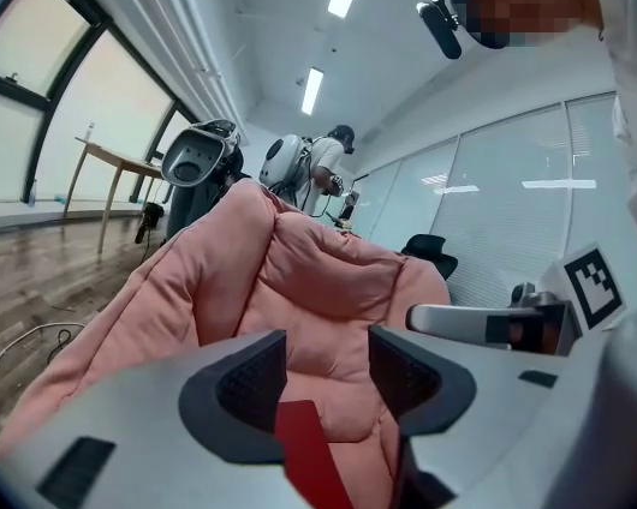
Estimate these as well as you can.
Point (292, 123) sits 3.625 meters from the camera.
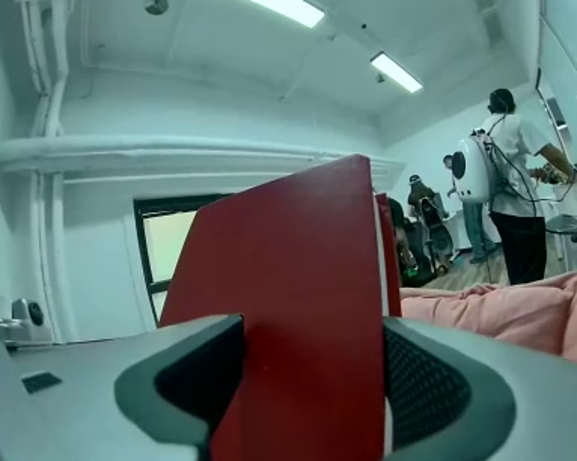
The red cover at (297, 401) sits 0.075 meters from the camera.
